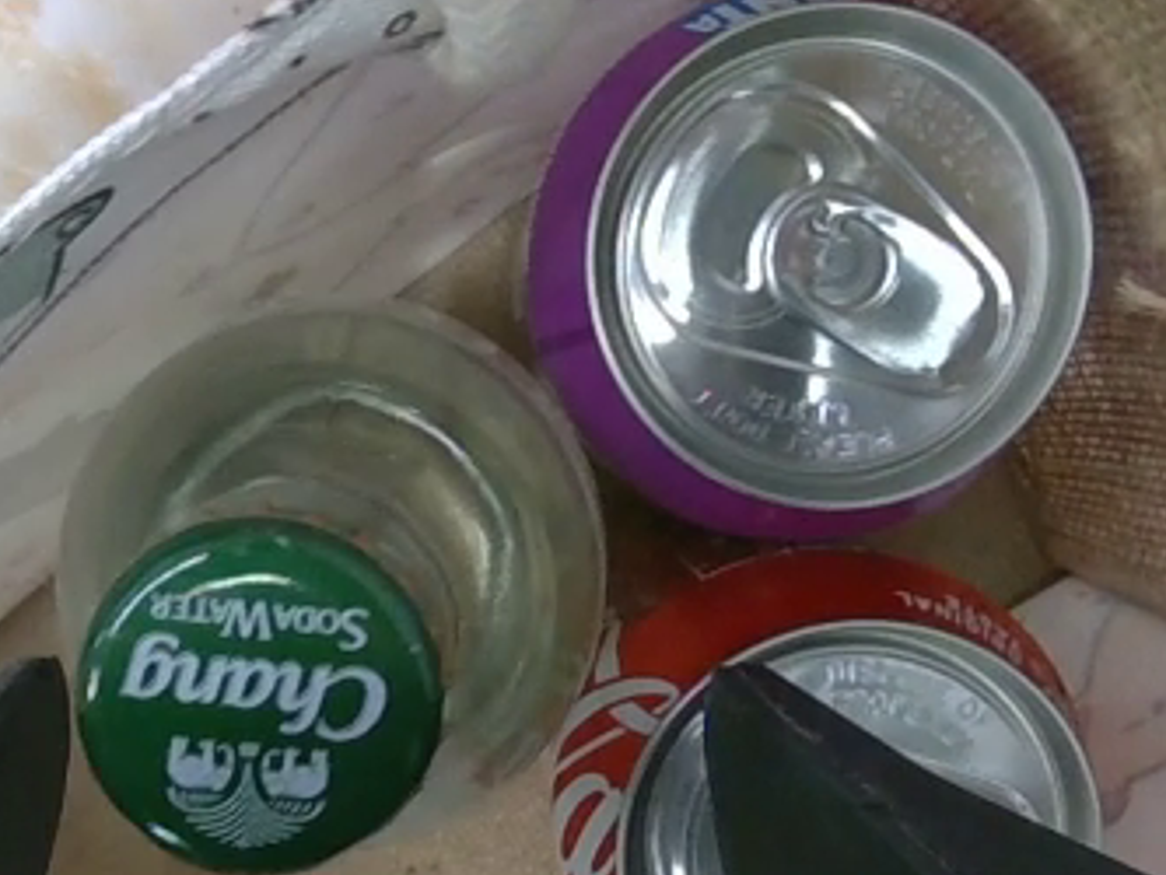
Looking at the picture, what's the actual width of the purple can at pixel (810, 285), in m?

0.060 m

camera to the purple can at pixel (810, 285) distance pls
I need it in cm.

14.7 cm

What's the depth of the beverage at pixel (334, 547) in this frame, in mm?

99 mm

